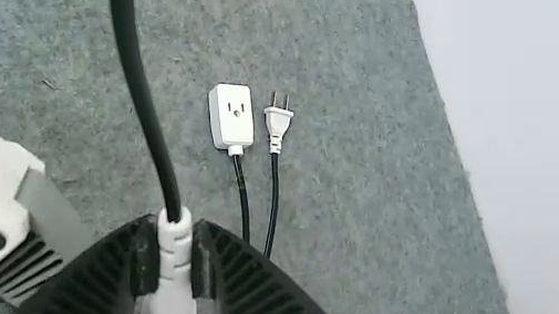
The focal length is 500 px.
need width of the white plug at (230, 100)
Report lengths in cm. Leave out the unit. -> 3.4
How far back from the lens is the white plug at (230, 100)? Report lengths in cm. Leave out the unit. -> 39.3
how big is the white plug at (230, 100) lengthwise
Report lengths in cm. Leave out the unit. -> 5.6
